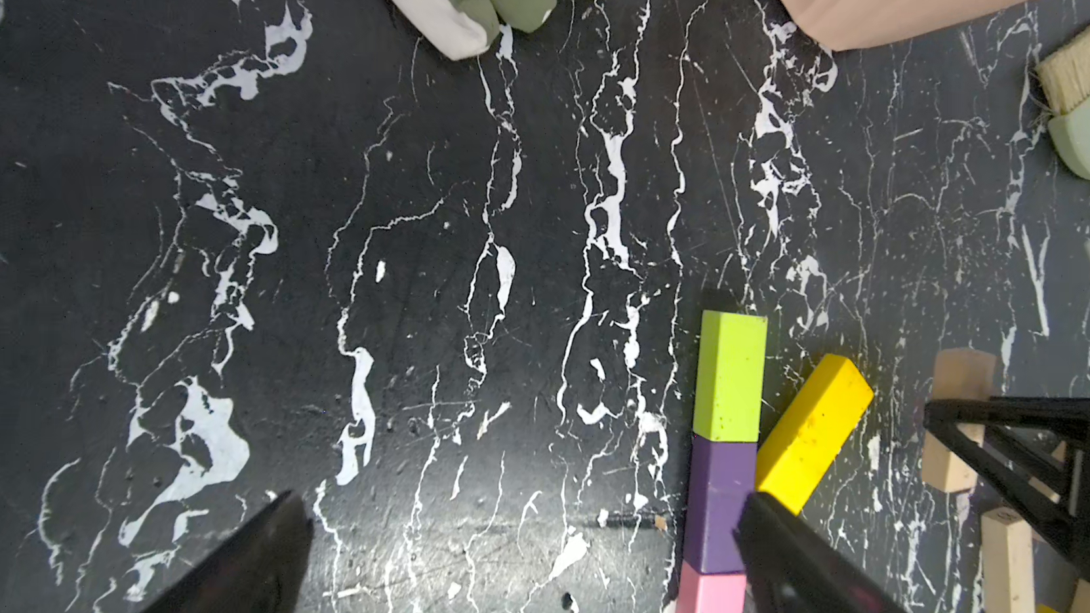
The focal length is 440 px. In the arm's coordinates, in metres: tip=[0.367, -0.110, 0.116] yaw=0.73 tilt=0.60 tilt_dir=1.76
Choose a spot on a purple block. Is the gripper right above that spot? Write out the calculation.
Purple block: at (721, 467)
Spot straight below the gripper: (454, 399)
Gap right in the image ≈ 0.130 m
Gap up in the image ≈ -0.039 m
Image right, in the arm's axes = (cos(yaw), sin(yaw)) = (cos(0.73), sin(0.73)) = (0.745, 0.667)
Image up, in the arm's axes = (-sin(yaw), cos(yaw)) = (-0.667, 0.745)
Move = gap right × image right + gap up × image up = 0.130 × (0.745, 0.667) + (-0.039) × (-0.667, 0.745) = (0.123, 0.058) m
Target = tip + move = (0.367, -0.110) + (0.123, 0.058) = (0.490, -0.052) m
Distance to move = √(0.123² + 0.058²) = 0.136 m
Lined up (within 0.02 m)? 0.136 ≥ 0.02, so no
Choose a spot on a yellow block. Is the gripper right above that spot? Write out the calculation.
Yellow block: at (808, 436)
Spot straight below the gripper: (454, 399)
Gap right in the image ≈ 0.188 m
Gap up in the image ≈ -0.031 m
Image right, in the arm's axes = (cos(yaw), sin(yaw)) = (cos(0.73), sin(0.73)) = (0.745, 0.667)
Image up, in the arm's axes = (-sin(yaw), cos(yaw)) = (-0.667, 0.745)
Move = gap right × image right + gap up × image up = 0.188 × (0.745, 0.667) + (-0.031) × (-0.667, 0.745) = (0.161, 0.102) m
Target = tip + move = (0.367, -0.110) + (0.161, 0.102) = (0.528, -0.008) m
Distance to move = √(0.161² + 0.102²) = 0.191 m
Lined up (within 0.02 m)? 0.191 ≥ 0.02, so no
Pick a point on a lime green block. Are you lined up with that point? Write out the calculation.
Lime green block: at (725, 404)
Spot straight below the gripper: (454, 399)
Gap right in the image ≈ 0.133 m
Gap up in the image ≈ -0.010 m
Image right, in the arm's axes = (cos(yaw), sin(yaw)) = (cos(0.73), sin(0.73)) = (0.745, 0.667)
Image up, in the arm's axes = (-sin(yaw), cos(yaw)) = (-0.667, 0.745)
Move = gap right × image right + gap up × image up = 0.133 × (0.745, 0.667) + (-0.010) × (-0.667, 0.745) = (0.106, 0.081) m
Target = tip + move = (0.367, -0.110) + (0.106, 0.081) = (0.473, -0.029) m
Distance to move = √(0.106² + 0.081²) = 0.133 m
Lined up (within 0.02 m)? 0.133 ≥ 0.02, so no
